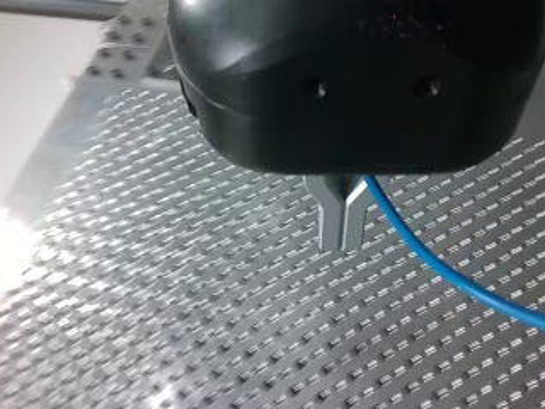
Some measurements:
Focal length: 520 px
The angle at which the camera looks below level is 54°.
